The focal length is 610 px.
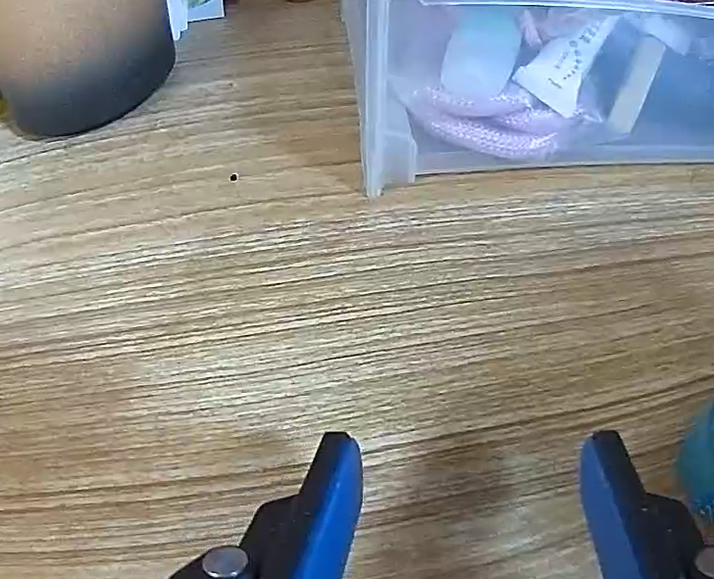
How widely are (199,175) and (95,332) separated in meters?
0.074

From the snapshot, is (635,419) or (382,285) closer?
(635,419)

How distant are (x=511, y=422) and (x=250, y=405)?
7.1cm

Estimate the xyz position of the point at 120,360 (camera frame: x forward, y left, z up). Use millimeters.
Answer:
(171, 72, -21)

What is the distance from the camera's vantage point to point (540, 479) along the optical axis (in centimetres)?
14.3

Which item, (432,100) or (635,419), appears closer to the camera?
(635,419)

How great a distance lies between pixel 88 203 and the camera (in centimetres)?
21.5

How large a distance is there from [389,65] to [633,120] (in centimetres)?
9.4

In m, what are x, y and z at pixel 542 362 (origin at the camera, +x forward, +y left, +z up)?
(0.165, -0.053, -0.021)

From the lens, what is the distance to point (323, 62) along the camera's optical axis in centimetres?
26.8

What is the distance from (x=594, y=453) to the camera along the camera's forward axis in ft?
0.333

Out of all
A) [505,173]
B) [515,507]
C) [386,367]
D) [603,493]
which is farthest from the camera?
[505,173]

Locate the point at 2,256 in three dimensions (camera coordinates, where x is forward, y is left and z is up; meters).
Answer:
(0.200, 0.136, 0.013)

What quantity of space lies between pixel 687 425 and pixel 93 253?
0.199 metres

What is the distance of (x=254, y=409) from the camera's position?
0.160 meters

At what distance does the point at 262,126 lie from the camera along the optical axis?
0.238 m

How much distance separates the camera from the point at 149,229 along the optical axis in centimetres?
20.4

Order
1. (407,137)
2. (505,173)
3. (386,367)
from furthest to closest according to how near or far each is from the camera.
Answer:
(505,173)
(407,137)
(386,367)

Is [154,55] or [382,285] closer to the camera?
[382,285]

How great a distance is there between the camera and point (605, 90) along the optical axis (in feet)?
0.602

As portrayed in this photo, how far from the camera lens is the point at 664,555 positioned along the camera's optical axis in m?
0.070

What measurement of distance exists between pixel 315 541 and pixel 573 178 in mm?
174

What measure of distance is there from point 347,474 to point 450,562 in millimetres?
45
